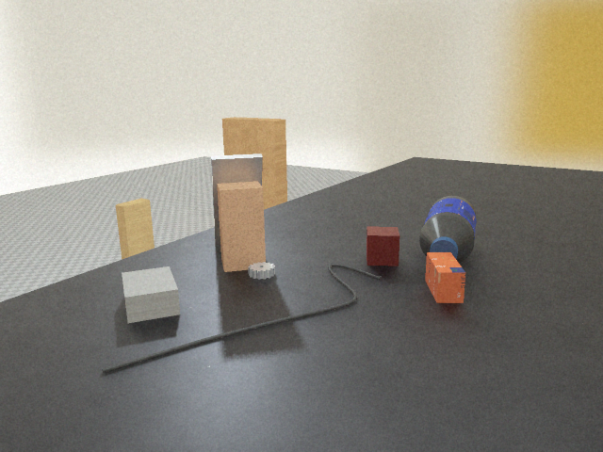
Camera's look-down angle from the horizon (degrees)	16
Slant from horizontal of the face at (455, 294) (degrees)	90
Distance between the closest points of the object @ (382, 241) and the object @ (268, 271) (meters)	0.112
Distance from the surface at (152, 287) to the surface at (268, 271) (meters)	0.139
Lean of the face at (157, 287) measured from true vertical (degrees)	89
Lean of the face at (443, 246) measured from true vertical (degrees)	1
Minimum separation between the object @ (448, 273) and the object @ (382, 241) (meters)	0.053
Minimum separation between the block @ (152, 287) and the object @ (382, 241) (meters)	0.230
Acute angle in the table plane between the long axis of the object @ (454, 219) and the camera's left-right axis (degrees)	71
